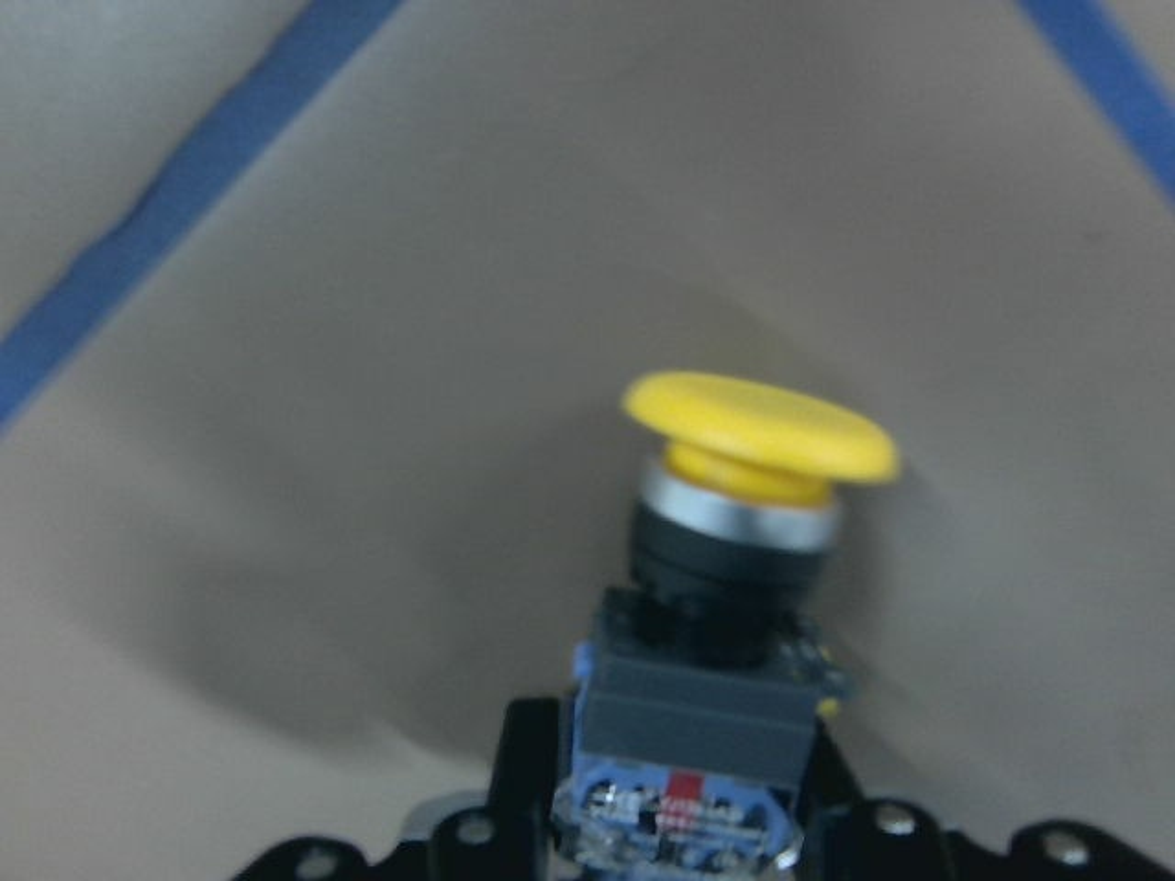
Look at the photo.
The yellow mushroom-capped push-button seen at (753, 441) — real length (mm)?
I'd put the yellow mushroom-capped push-button seen at (753, 441) at 41 mm.
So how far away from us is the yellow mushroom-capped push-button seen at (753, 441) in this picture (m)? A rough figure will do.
That's 0.12 m.
